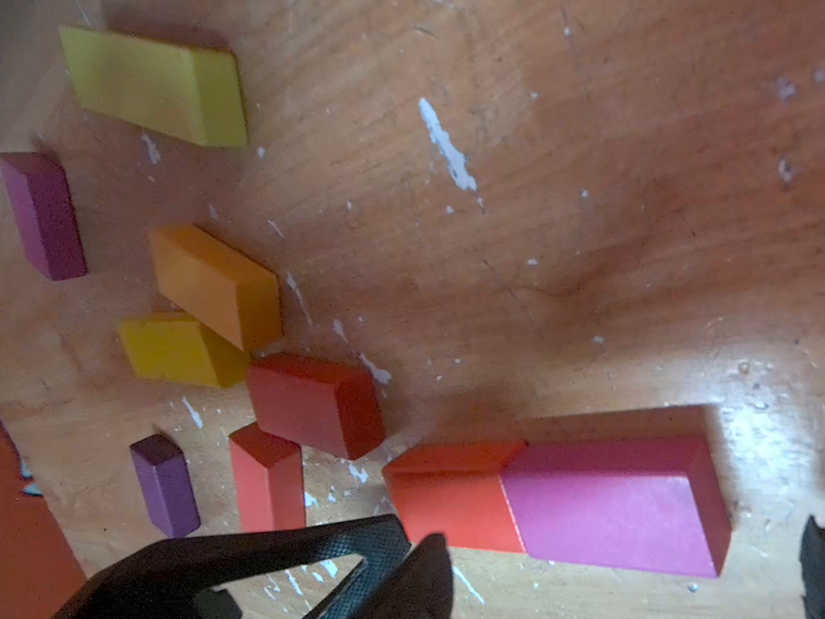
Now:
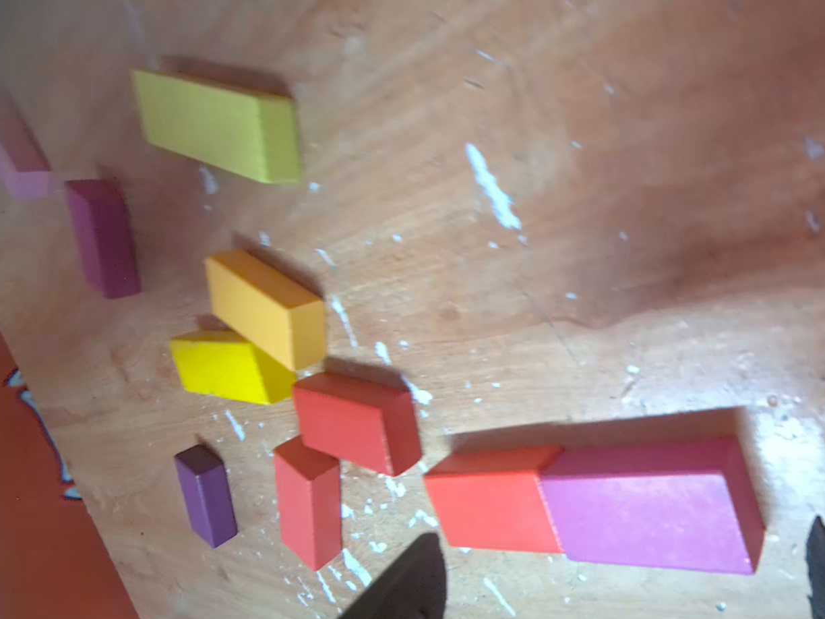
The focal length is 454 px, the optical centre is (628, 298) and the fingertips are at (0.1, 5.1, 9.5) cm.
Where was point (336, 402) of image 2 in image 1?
[290, 382]
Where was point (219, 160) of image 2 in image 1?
[155, 122]
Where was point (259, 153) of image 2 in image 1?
[196, 112]
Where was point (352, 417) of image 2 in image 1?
[307, 399]
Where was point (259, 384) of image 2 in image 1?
[209, 365]
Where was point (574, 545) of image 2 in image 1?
[537, 544]
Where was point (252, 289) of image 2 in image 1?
[197, 262]
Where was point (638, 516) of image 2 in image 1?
[602, 516]
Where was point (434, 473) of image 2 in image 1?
[397, 467]
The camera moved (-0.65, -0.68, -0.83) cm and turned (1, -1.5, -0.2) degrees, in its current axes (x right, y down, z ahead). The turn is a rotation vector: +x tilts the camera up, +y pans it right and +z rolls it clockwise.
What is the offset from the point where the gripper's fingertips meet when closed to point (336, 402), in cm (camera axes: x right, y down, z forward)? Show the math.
In image 1: (290, 382)
Lens distortion: small
Without the rotation = (290, 382) rotated by (-1, 1.5, 0.2) degrees = (307, 387)
Shift in x = 307 - 336 = -29 px
Pixels from centre = 307 - 628 = -321 px
Depth = (focal length · move right - pixels from centre · move ahead) / shift = (454 · (-0.65) - (-321) · (-0.83)) / (-29) = (-295.1 - 266.43) / (-29) = -561.53 / (-29) = 19.4 cm
Right of the camera ≈ -12.5 cm
Down from the camera ≈ 4.1 cm
Offset = (right, down, depth) - fingertips = (-12.5, 4.1, 19.4) - (0.1, 5.1, 9.5) = (-12.6, -1.0, 9.9) cm
If I closed now, would that point be between the fingertips? no
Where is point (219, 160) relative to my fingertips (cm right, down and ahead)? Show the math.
In image 1: (155, 122)
Lens distortion: small
Without the rotation = (155, 122) rotated by (-1, 1.5, 0.2) degrees = (183, 134)
Shift in x = 183 - 219 = -36 px
Pixels from centre = 183 - 628 = -445 px
Depth = (focal length · move right - pixels from centre · move ahead) / shift = (454 · (-0.65) - (-445) · (-0.83)) / (-36) = (-295.1 - 369.35) / (-36) = -664.45 / (-36) = 18.5 cm
Right of the camera ≈ -16.7 cm
Down from the camera ≈ -5.2 cm
Offset = (right, down, depth) - fingertips = (-16.7, -5.2, 18.5) - (0.1, 5.1, 9.5) = (-16.8, -10.3, 9.0) cm
If I closed now, would that point be between the fingertips? no
